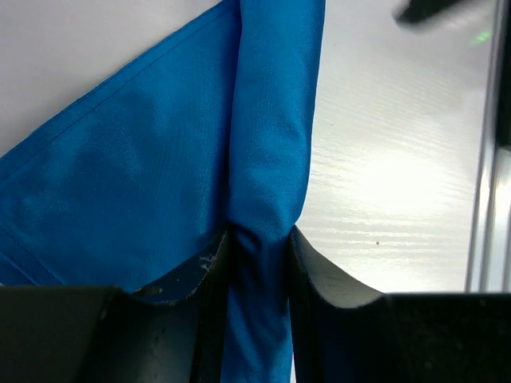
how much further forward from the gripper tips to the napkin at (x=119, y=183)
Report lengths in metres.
Approx. 0.007 metres
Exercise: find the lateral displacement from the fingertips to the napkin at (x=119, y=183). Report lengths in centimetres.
5.8 centimetres to the left
